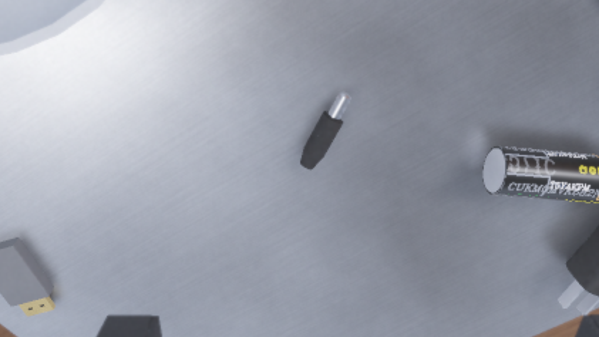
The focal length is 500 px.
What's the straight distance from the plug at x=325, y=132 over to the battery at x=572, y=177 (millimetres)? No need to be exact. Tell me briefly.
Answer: My estimate is 103mm.
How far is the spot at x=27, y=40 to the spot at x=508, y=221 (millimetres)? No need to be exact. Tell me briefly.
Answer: The distance is about 210mm.
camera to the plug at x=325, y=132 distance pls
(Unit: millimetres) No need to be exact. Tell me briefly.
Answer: Depth: 202mm.
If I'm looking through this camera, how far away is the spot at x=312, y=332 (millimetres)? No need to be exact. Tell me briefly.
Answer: That's 267mm.
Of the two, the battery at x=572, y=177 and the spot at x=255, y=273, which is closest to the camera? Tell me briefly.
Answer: The battery at x=572, y=177, it seems.
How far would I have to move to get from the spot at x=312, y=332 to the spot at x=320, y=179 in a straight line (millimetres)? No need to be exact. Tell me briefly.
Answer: Close to 93mm.
